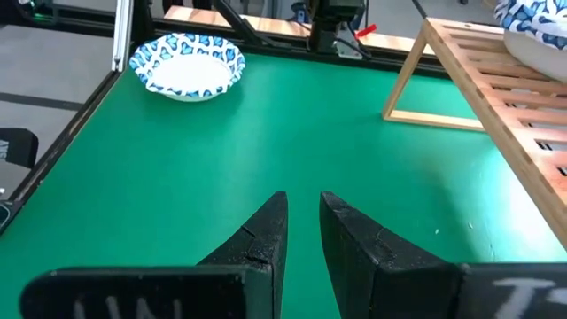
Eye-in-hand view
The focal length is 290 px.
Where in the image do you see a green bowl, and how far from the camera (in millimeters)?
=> I don't see the green bowl anywhere in the frame.
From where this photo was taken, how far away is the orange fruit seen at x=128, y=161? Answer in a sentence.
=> I can't tell, because I don't see any orange fruit.
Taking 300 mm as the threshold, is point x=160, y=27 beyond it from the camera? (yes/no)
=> yes
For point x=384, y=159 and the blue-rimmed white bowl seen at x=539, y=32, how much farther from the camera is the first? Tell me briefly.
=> Roughly 166 mm.
